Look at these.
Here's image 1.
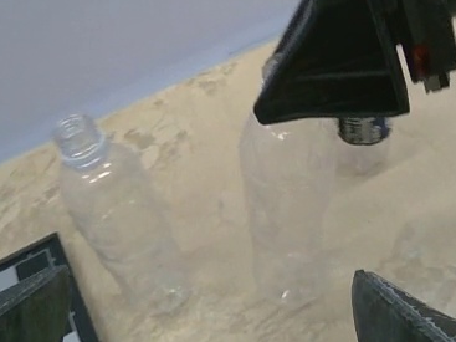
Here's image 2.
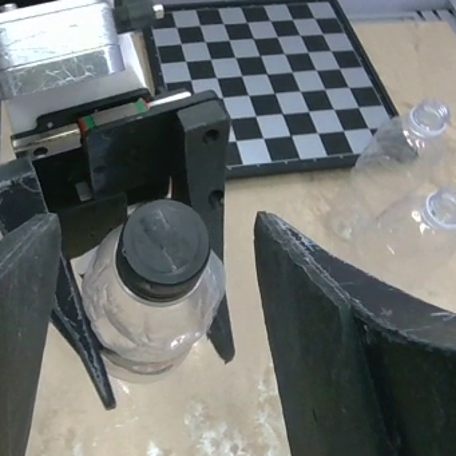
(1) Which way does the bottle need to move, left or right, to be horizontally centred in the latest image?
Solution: Left.
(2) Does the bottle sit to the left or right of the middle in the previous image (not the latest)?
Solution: Left.
